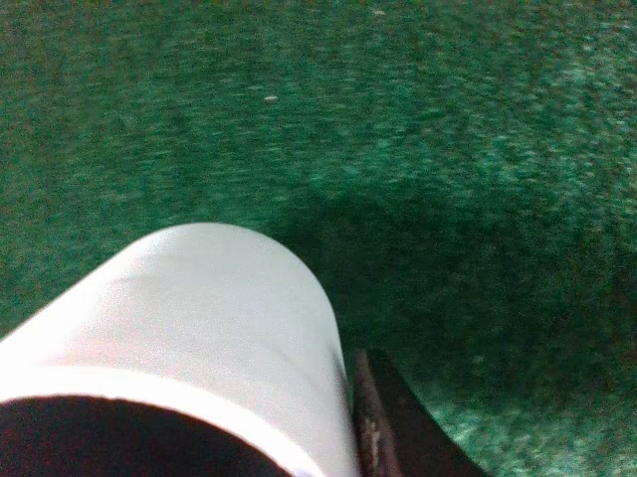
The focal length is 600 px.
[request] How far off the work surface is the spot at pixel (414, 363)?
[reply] It's 0 millimeters up.
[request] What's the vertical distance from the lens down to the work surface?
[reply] It's 195 millimeters up.
